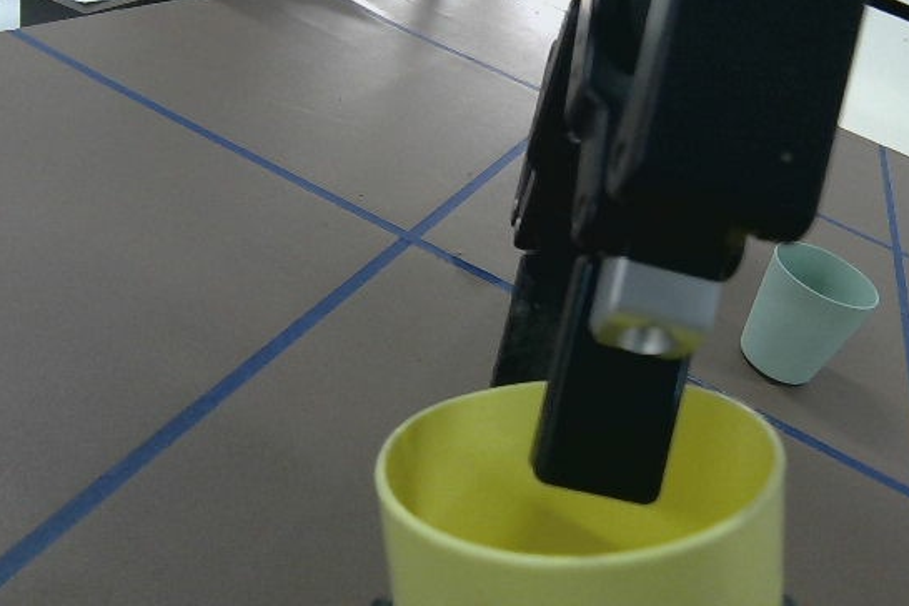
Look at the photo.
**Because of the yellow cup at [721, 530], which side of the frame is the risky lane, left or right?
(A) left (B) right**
B

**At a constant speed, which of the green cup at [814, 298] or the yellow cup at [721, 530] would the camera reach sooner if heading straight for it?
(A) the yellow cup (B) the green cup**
A

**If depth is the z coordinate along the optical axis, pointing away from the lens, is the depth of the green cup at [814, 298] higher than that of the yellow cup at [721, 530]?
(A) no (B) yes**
B

